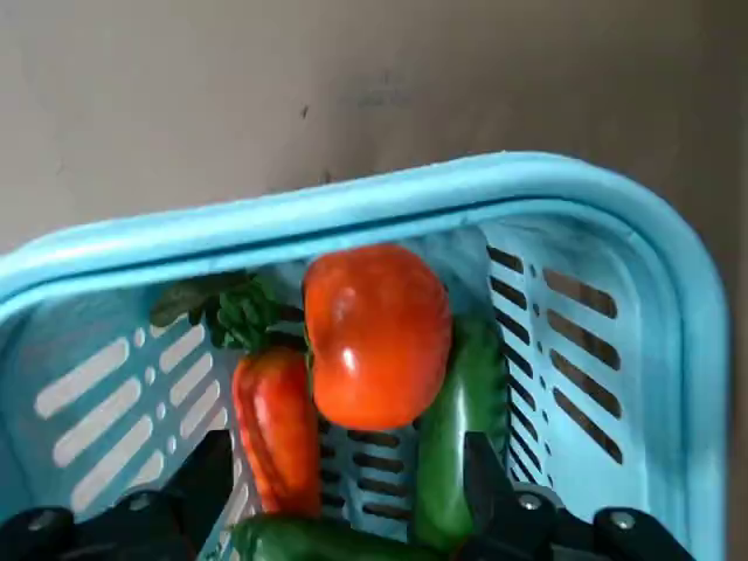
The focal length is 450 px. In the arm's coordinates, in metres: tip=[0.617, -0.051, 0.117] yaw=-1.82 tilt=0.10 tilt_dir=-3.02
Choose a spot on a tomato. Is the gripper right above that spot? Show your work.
Tomato: pixel (376, 339)
Where the gripper would land: (352, 390)
Offset right in the image ≈ 0.011 m
Offset up in the image ≈ 0.023 m
Image right, in the arm's axes = (cos(yaw), sin(yaw)) = (cos(-1.82), sin(-1.82)) = (-0.247, -0.969)
Image up, in the arm's axes = (-sin(yaw), cos(yaw)) = (0.969, -0.247)
Move = offset right × image right + offset up × image up = 0.011 × (-0.247, -0.969) + 0.023 × (0.969, -0.247) = (0.020, -0.016) m
New position = tip + move = (0.617, -0.051) + (0.020, -0.016) = (0.637, -0.067) m
Length of the move = √(0.020² + (-0.016)²) = 0.026 m
Lined up (within 0.02 m)? 0.026 ≥ 0.02, so no
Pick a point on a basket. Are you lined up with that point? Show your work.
Basket: pixel (350, 207)
Where the gripper would land: (352, 390)
Offset right in the image ≈ 0.002 m
Offset up in the image ≈ 0.081 m
Image right, in the arm's axes = (cos(yaw), sin(yaw)) = (cos(-1.82), sin(-1.82)) = (-0.247, -0.969)
Image up, in the arm's axes = (-sin(yaw), cos(yaw)) = (0.969, -0.247)
Move = offset right × image right + offset up × image up = 0.002 × (-0.247, -0.969) + 0.081 × (0.969, -0.247) = (0.078, -0.022) m
New position = tip + move = (0.617, -0.051) + (0.078, -0.022) = (0.695, -0.073) m
Length of the move = √(0.078² + (-0.022)²) = 0.081 m
Lined up (within 0.02 m)? 0.081 ≥ 0.02, so no
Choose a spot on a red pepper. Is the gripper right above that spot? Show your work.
Red pepper: pixel (277, 426)
Where the gripper would land: (352, 390)
Offset right in the image ≈ -0.039 m
Offset up in the image ≈ -0.034 m
Image right, in the arm's axes = (cos(yaw), sin(yaw)) = (cos(-1.82), sin(-1.82)) = (-0.247, -0.969)
Image up, in the arm's axes = (-sin(yaw), cos(yaw)) = (0.969, -0.247)
Move = offset right × image right + offset up × image up = -0.039 × (-0.247, -0.969) + (-0.034) × (0.969, -0.247) = (-0.023, 0.046) m
New position = tip + move = (0.617, -0.051) + (-0.023, 0.046) = (0.594, -0.005) m
Length of the move = √((-0.023)² + 0.046²) = 0.051 m
Lined up (within 0.02 m)? 0.051 ≥ 0.02, so no
